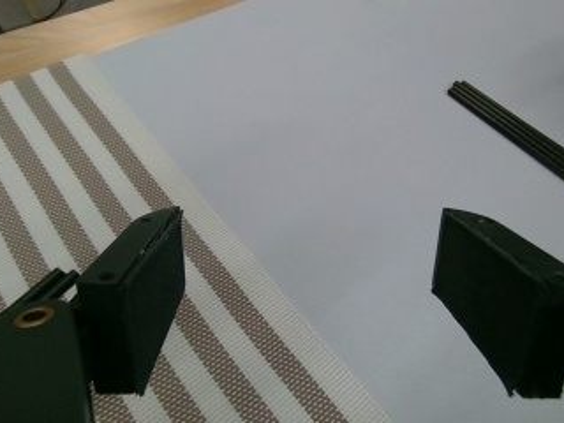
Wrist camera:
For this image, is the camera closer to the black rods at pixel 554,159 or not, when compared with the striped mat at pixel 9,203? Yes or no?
No.
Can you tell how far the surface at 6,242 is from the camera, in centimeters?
19 cm.
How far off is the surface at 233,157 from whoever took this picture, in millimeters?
227 mm.
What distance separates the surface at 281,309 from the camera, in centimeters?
18 cm.
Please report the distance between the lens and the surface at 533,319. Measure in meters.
0.07 m.
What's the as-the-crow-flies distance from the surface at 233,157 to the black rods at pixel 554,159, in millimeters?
202 mm.
